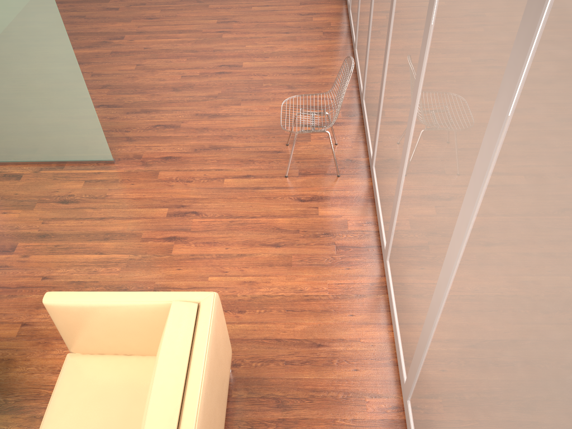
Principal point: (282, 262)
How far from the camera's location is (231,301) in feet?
11.0

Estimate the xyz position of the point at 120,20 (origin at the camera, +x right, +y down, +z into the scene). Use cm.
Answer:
(-209, -312, 636)

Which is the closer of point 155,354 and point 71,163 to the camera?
point 155,354

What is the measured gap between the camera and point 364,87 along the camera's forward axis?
4.62 metres

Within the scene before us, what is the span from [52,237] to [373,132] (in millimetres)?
2679

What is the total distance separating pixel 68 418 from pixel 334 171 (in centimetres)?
281

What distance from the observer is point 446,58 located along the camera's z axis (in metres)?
1.96

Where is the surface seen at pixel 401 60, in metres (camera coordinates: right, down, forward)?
(0.69, -1.17, 2.87)

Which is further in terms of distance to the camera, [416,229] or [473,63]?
[416,229]

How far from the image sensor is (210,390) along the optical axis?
2221mm

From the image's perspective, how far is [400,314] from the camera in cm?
292

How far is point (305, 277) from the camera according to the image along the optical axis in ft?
11.4

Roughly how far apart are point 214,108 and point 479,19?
3670 millimetres

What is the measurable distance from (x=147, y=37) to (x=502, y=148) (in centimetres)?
568

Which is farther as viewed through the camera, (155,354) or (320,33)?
(320,33)

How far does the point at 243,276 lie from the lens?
3.50 metres

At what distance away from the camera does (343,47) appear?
223 inches

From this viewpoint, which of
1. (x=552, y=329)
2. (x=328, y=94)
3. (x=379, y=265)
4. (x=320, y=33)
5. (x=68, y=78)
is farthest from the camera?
(x=320, y=33)

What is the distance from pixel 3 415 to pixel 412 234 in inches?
101

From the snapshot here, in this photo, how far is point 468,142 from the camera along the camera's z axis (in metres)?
1.69

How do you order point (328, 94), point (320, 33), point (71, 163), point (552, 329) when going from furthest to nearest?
point (320, 33) → point (328, 94) → point (71, 163) → point (552, 329)

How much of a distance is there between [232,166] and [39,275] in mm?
1778

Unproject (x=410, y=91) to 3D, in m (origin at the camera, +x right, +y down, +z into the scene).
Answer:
(0.68, -0.91, 2.63)
